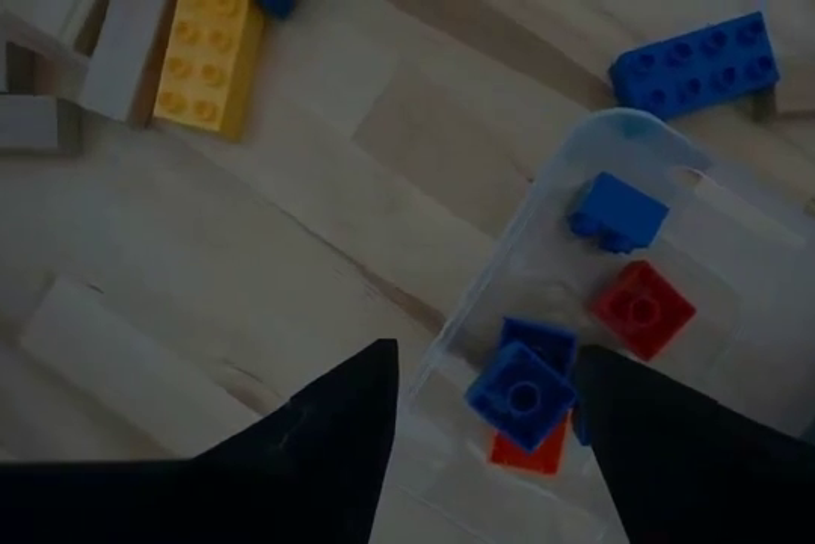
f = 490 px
the small blue block at (x=616, y=213) L/R of the jaws	right
Up/down (gripper camera) from the gripper's centerline to the orange block at (x=550, y=454)	down
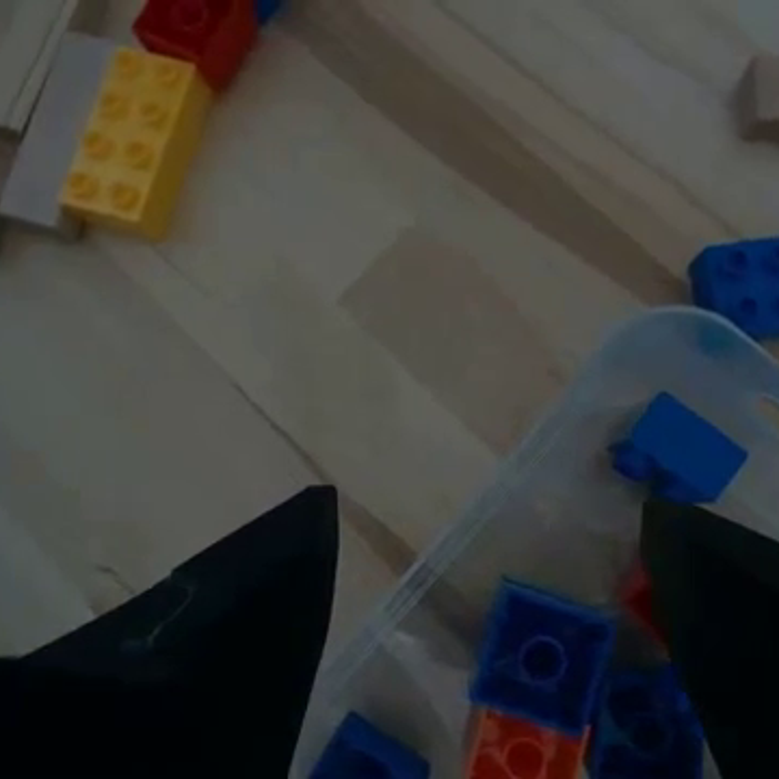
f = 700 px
the small red block at (x=193, y=33) L/R of the jaws	left
Up/down (gripper camera) from the gripper's centerline to the yellow brick	up
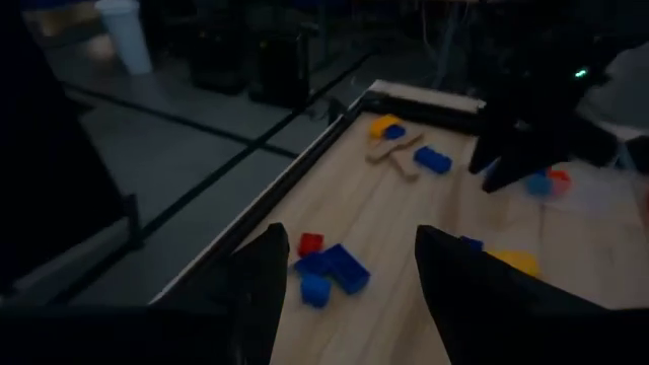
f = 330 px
the red block at (x=311, y=239) L/R of the jaws	left
